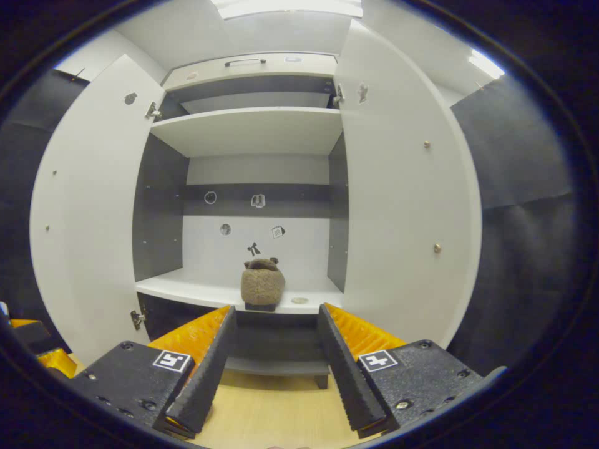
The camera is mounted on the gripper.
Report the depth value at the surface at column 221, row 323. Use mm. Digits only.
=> 109
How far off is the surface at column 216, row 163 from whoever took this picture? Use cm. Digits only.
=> 60.3
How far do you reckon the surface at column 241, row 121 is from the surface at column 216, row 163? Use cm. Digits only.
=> 25.9
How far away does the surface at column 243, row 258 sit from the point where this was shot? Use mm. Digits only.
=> 597
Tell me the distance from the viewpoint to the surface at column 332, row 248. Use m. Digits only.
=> 0.563
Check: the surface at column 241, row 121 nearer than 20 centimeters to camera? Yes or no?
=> no
